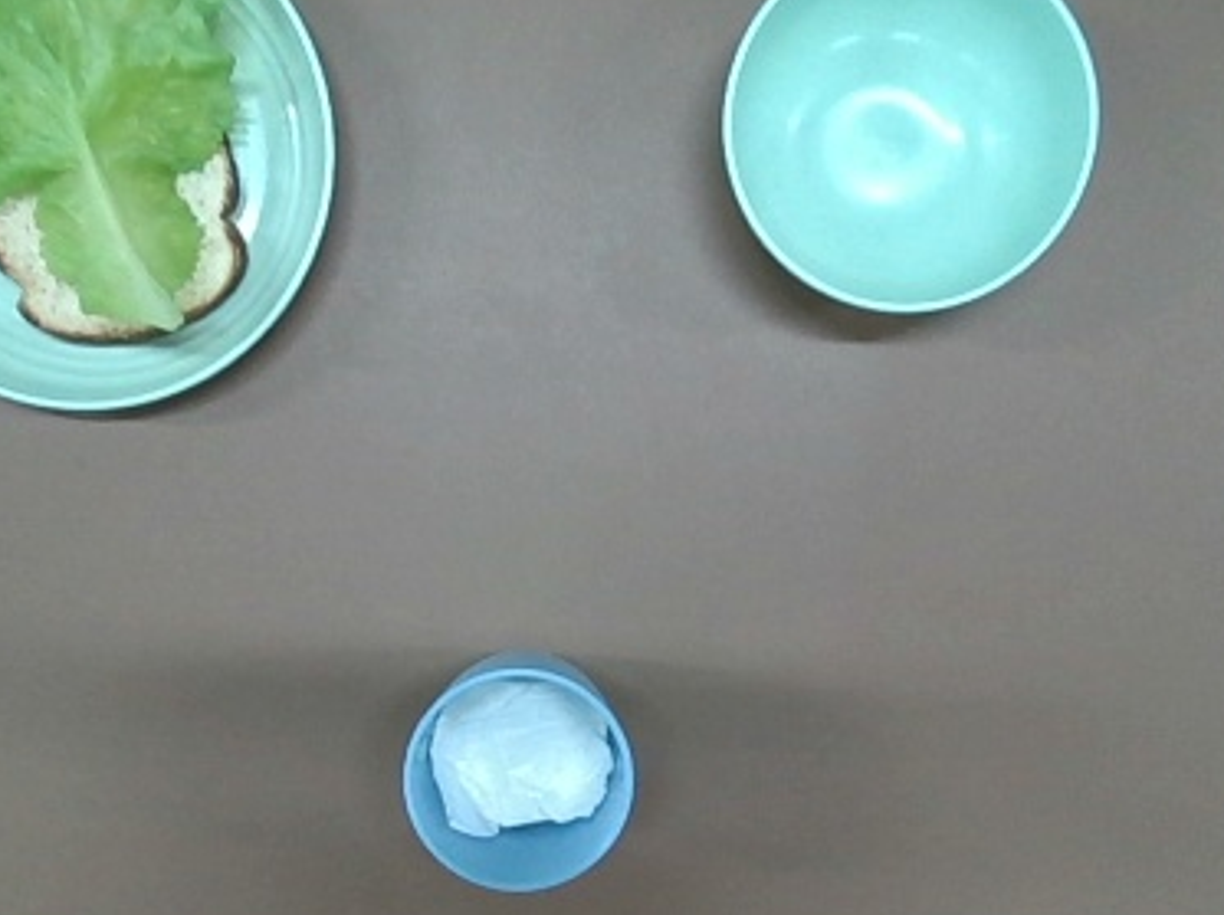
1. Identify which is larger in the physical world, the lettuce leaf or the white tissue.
the lettuce leaf
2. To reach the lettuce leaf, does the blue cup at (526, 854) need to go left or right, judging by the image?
left
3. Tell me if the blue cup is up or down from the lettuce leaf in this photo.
down
